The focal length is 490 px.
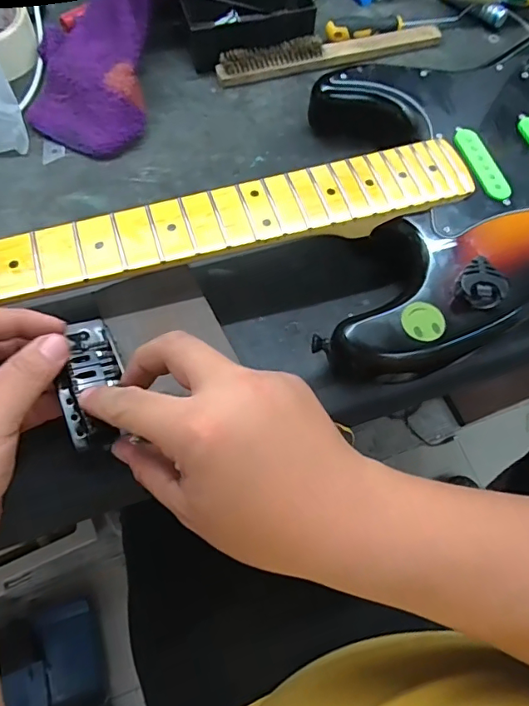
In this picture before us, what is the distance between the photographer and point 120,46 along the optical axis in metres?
0.42

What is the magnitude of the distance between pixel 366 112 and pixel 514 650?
39.9 centimetres

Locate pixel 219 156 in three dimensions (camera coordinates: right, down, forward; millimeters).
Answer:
(-40, -174, 434)

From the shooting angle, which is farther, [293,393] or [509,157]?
[509,157]

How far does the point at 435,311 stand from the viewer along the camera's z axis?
32.0 centimetres

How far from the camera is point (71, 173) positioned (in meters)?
0.42

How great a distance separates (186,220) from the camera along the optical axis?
33.5 centimetres

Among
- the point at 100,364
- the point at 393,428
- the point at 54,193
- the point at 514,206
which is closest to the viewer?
the point at 100,364

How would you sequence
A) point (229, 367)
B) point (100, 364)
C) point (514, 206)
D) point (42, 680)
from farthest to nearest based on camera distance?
point (42, 680)
point (514, 206)
point (100, 364)
point (229, 367)

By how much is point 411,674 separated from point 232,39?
0.53 metres

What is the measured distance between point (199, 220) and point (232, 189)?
36 millimetres

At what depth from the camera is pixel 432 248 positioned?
342 mm

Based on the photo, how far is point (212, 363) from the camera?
248 mm

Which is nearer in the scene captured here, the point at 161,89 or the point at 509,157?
the point at 509,157

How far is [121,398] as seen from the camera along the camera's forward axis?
249 millimetres

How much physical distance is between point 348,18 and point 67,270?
413 millimetres

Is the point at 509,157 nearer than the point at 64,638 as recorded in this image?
Yes

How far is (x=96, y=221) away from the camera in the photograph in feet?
1.08

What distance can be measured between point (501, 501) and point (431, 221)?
19.4 centimetres

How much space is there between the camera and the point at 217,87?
0.47 meters

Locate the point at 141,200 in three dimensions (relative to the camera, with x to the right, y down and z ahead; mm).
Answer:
(-101, -126, 404)

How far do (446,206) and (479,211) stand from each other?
24mm

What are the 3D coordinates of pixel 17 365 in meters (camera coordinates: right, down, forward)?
(-0.131, 0.007, 0.260)
